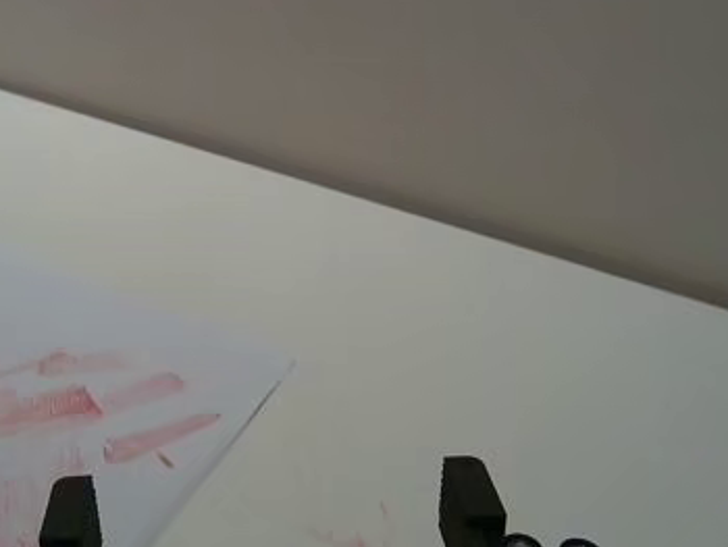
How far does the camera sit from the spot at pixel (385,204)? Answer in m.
0.417 meters
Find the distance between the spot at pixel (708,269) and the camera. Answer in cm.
38.2 centimeters
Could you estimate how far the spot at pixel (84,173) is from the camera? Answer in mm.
391 millimeters
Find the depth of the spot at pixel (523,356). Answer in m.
0.318 meters
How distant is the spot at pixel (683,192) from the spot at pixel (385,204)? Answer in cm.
13.4 centimeters
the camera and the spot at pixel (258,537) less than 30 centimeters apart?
Yes
